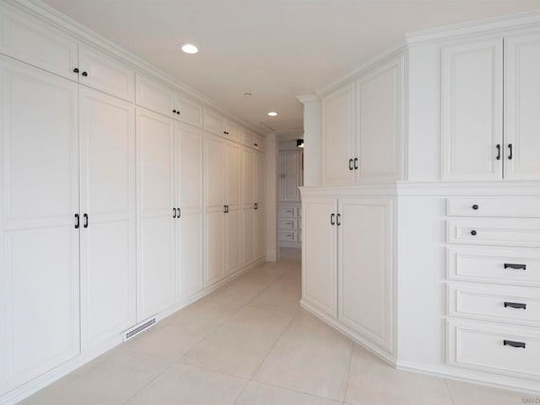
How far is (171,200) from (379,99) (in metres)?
2.16

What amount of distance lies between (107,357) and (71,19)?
2.39 m

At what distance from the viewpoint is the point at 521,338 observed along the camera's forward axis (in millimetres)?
1877

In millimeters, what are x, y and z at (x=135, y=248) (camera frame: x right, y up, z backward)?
(-1180, -404, -2557)

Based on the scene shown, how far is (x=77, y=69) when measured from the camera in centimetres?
203

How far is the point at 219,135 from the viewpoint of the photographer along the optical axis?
391cm

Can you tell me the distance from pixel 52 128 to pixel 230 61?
144 centimetres

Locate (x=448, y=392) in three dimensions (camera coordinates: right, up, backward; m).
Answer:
(1.11, -1.18, -1.85)

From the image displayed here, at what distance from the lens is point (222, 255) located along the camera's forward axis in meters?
4.06

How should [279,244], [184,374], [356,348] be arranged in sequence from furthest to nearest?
[279,244] → [356,348] → [184,374]

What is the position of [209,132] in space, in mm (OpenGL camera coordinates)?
(-759, 875, -3675)

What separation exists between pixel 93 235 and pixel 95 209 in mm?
191

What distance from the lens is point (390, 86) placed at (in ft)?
7.52

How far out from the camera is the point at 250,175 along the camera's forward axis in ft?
16.0

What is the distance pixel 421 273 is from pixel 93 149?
254 centimetres

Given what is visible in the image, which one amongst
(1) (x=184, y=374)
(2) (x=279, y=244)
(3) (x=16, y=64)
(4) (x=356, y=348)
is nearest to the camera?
(3) (x=16, y=64)

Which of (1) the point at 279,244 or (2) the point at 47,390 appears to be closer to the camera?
(2) the point at 47,390

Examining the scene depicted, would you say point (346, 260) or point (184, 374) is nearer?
point (184, 374)

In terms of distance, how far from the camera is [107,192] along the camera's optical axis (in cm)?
227

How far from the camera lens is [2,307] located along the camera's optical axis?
1.61m

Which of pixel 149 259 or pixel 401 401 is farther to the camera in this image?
pixel 149 259

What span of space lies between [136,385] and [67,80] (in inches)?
81.4

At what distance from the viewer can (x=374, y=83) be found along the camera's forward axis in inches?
96.3
